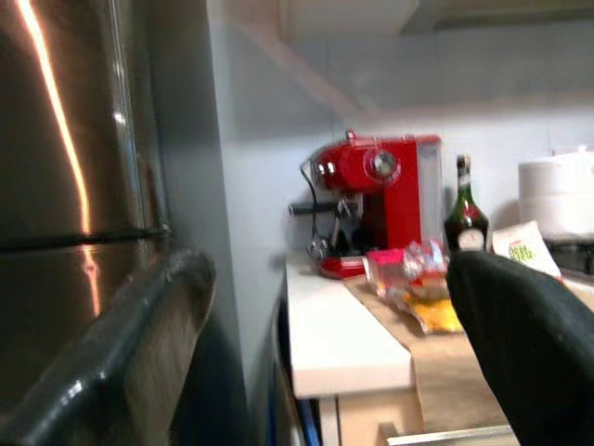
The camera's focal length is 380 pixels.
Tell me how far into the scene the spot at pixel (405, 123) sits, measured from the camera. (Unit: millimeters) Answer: Somewhere near 925 mm.
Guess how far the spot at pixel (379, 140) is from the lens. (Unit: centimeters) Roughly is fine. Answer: 73 cm, roughly.
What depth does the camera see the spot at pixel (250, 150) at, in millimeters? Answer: That's 916 mm.
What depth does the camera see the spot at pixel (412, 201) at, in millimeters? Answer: 742 mm or so.
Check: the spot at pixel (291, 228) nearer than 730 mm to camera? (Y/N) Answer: N
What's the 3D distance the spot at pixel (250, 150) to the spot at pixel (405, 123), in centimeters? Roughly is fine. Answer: Around 38 cm, point to point.
